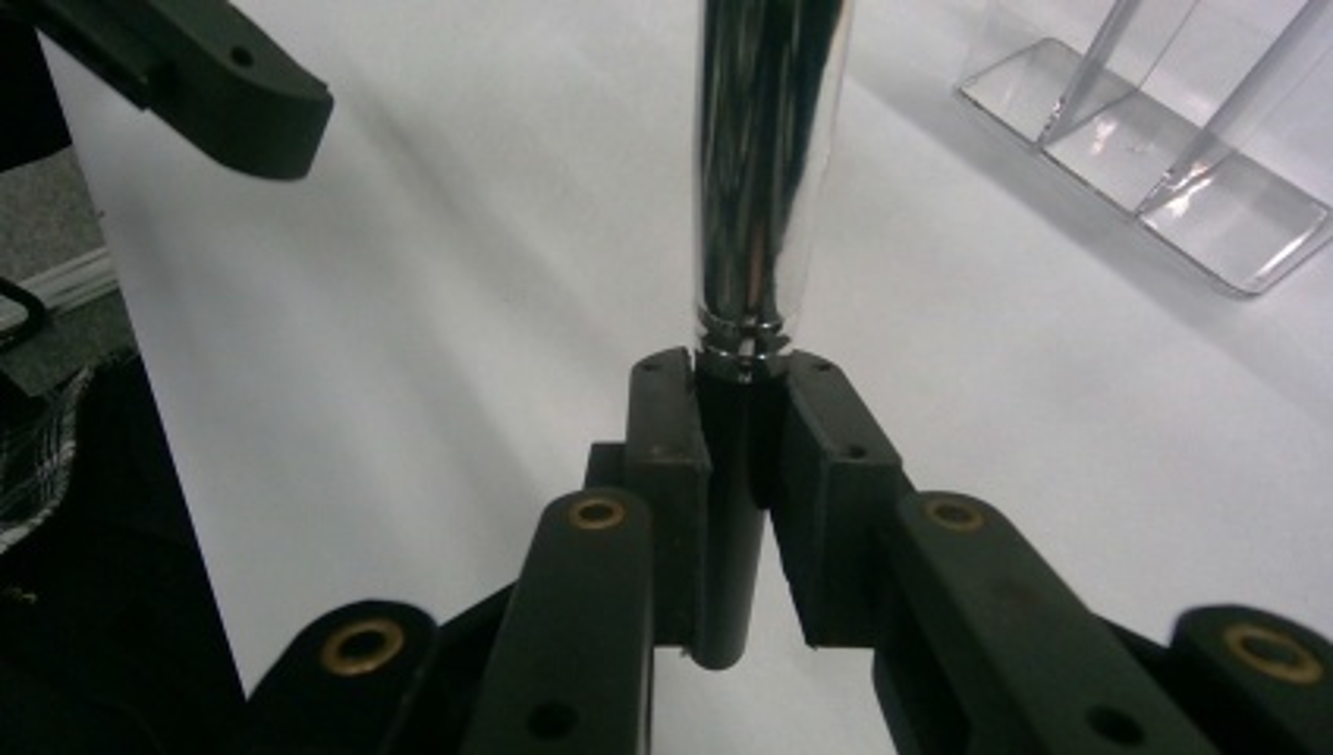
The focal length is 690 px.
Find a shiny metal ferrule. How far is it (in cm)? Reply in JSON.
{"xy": [774, 39], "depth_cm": 6.6}
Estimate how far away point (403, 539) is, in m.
0.185
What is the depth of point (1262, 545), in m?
0.177
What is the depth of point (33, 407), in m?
0.320
